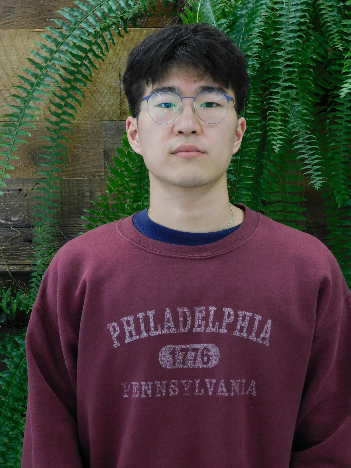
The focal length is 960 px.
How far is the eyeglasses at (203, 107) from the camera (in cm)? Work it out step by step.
Edge pixels: (142, 99), (233, 99)
Actual size ≈ 14.2 cm
Apparent size = 233 − 142 = 91 px
Distance = focal length × actual size ÷ apparent size = 960 × 14.2 ÷ 91 = 149.8 cm
